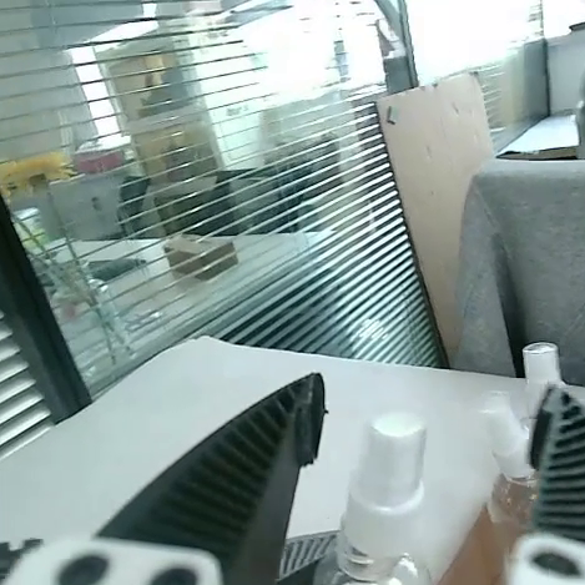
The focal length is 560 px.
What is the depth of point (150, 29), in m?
0.867
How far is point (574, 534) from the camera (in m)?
0.081
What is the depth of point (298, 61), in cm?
112.4
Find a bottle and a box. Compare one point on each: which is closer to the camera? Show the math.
Bottle: pixel (369, 561), depth ≈ 16.7 cm
Box: pixel (195, 256), depth ≈ 95.9 cm
Compare the depths: 16.7 < 95.9
Closer to the camera: bottle
